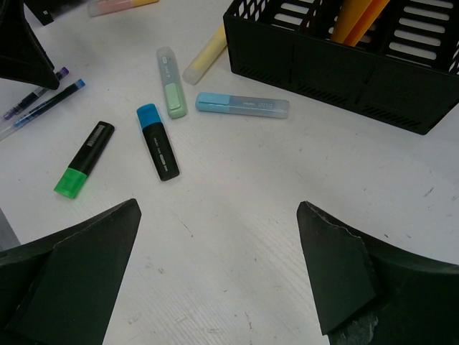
A robot computes the horizontal offset from the green cap near <72, 180> to the blue-capped black highlighter near <153, 131> in image pixels, with x increasing rightward. Is that offset positive or negative?
Answer: positive
Reading this photo left to right like a line of text, which comes first, the green cap near <72, 180> or the pale green highlighter near <176, 103>?
Answer: the green cap
